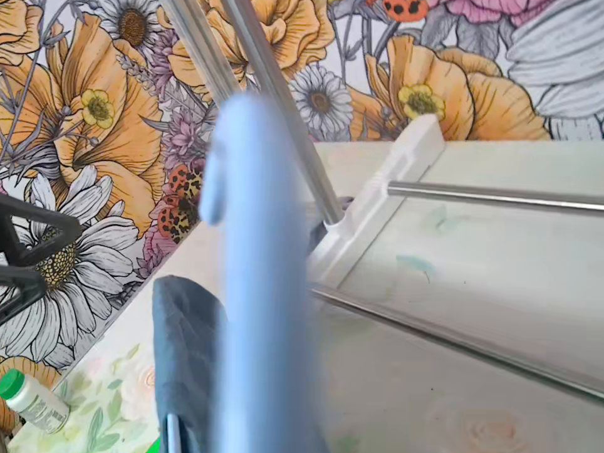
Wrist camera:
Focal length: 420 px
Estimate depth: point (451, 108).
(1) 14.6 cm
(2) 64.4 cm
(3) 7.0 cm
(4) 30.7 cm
(2) 64.4 cm
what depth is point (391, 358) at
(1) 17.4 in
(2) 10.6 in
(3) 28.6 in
(1) 17.4 in
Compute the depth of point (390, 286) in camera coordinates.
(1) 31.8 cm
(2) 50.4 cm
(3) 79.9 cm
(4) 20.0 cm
(2) 50.4 cm
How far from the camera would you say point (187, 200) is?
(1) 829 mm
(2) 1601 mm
(1) 829 mm
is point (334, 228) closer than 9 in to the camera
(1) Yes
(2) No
(2) No
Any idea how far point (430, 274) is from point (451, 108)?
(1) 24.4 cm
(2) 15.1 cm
(1) 24.4 cm
